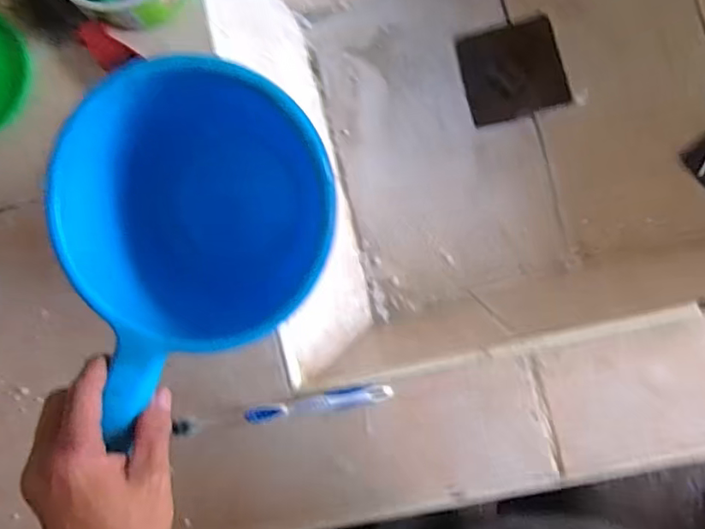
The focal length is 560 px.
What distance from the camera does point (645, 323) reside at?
1.375 ft

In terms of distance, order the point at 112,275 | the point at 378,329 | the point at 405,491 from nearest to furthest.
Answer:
the point at 112,275, the point at 405,491, the point at 378,329

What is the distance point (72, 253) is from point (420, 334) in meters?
0.384

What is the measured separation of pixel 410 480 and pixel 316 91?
43.1 centimetres

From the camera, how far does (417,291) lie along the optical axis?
0.606 meters

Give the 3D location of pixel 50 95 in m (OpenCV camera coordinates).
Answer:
(-0.263, -0.146, 0.478)

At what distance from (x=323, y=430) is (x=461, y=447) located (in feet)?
0.341

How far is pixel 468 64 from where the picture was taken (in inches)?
25.22

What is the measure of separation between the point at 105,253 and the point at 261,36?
342 mm

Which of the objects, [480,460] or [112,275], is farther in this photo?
[480,460]

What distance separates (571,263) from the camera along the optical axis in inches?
23.83

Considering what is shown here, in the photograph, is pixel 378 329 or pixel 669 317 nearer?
pixel 669 317

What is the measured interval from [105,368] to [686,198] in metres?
0.584

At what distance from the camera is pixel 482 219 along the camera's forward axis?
0.610 metres

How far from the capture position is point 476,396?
0.426 metres

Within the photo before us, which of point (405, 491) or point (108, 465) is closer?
point (108, 465)

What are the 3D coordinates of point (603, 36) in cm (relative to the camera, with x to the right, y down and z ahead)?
(27.3, -24.9, 64.0)

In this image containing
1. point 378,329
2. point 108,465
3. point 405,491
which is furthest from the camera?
point 378,329

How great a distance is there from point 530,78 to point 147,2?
40.5 centimetres

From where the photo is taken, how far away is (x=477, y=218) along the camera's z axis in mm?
610

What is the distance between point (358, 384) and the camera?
42.0 centimetres

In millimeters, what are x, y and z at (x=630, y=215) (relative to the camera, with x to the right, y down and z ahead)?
(289, -50, 607)

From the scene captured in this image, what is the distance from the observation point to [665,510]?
1.232m
